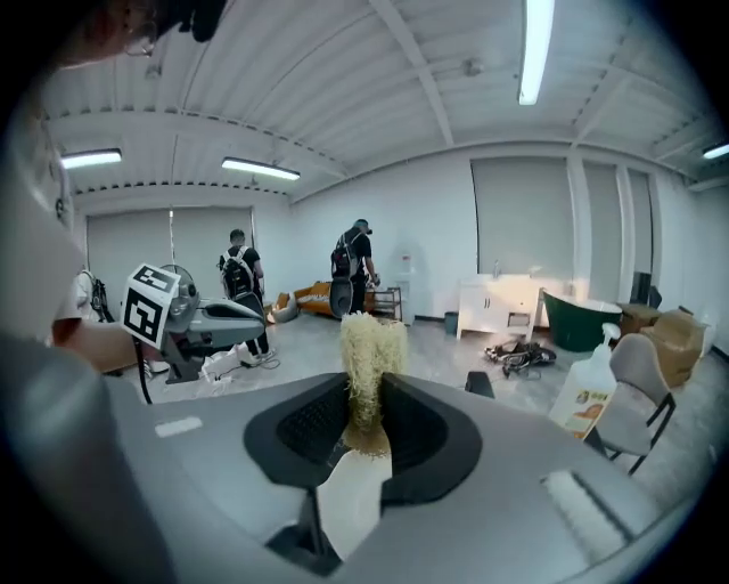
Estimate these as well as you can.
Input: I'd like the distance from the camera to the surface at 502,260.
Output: 80.9in
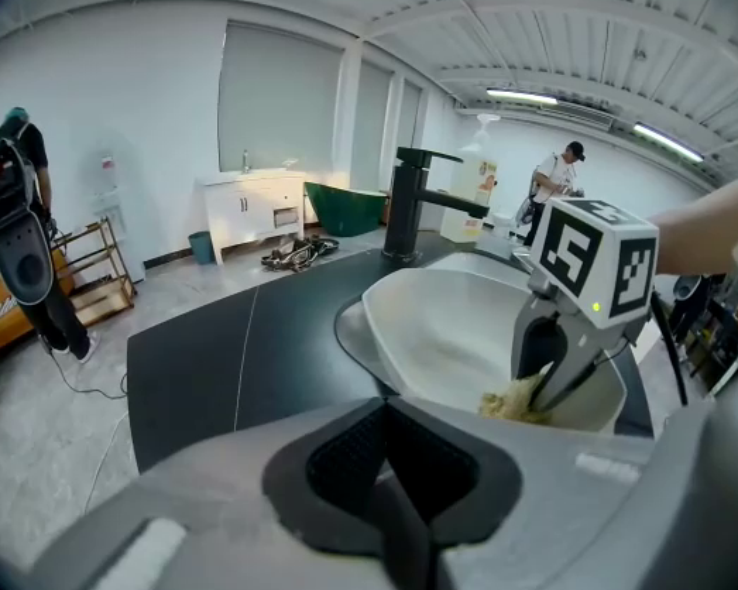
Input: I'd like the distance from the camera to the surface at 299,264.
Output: 72.2in
